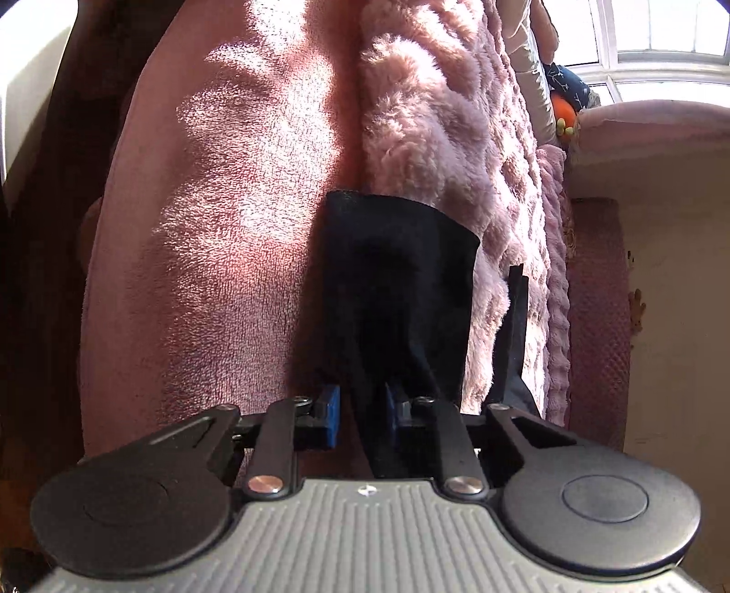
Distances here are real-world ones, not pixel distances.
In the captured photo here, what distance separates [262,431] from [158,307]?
0.08m

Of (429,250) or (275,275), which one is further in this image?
(429,250)

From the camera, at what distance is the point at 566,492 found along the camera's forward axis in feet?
0.17

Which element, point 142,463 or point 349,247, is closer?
point 142,463

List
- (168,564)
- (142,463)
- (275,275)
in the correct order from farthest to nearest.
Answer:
1. (275,275)
2. (142,463)
3. (168,564)

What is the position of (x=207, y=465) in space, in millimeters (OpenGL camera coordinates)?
(-34, -35, -62)

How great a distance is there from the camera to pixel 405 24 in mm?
181

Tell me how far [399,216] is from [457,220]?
63mm

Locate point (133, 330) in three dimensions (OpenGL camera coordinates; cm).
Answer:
(-10.6, -1.1, -12.8)

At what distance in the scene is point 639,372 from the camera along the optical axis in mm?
1817

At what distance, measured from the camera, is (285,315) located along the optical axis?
15.1 cm

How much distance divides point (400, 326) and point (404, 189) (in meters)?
0.07

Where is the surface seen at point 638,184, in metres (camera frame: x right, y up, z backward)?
(1.707, 0.762, -1.525)

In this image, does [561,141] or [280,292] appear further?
[561,141]

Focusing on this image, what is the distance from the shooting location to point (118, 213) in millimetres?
150

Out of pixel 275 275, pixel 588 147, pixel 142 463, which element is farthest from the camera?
pixel 588 147

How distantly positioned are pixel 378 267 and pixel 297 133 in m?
0.08

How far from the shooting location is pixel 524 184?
459 mm

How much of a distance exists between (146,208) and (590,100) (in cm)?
184.0

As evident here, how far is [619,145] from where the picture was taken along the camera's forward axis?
3.838 ft

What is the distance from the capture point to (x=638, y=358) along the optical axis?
6.009ft

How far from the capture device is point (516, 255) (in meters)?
0.35

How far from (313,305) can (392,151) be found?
0.09m
